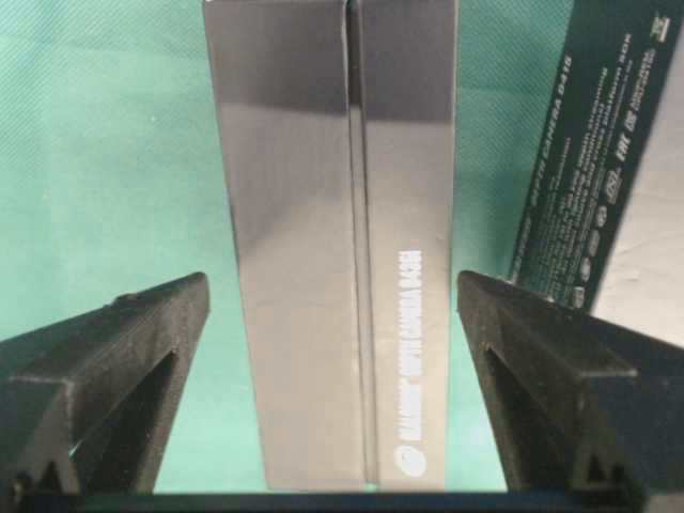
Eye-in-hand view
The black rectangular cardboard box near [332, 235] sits 16.6 cm from the camera.
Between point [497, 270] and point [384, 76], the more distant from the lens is point [497, 270].
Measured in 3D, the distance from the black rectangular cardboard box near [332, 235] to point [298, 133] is 2.7 cm.
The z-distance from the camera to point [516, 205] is 25.4 cm.
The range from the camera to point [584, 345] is 10.2 cm.
